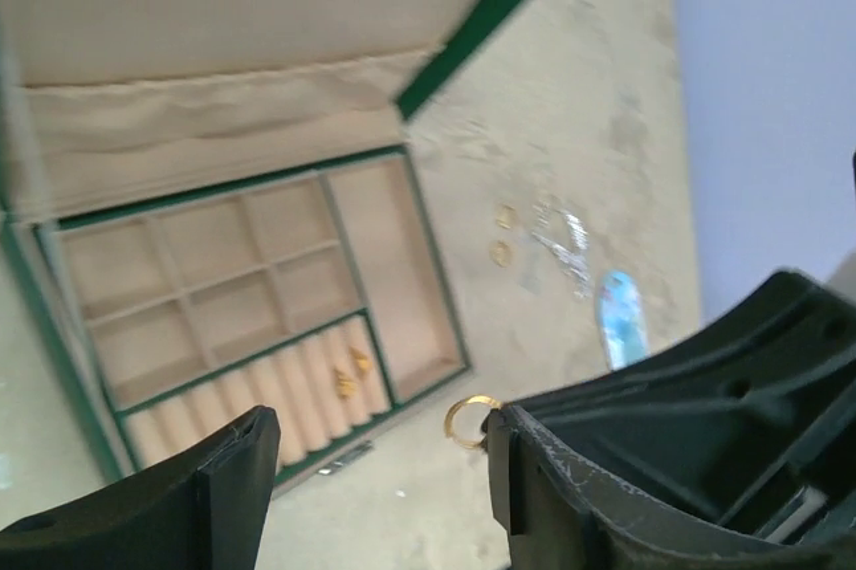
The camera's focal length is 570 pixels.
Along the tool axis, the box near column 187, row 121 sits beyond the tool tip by 15.8 centimetres.
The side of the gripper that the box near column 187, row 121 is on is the left.
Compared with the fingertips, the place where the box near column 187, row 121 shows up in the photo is higher.
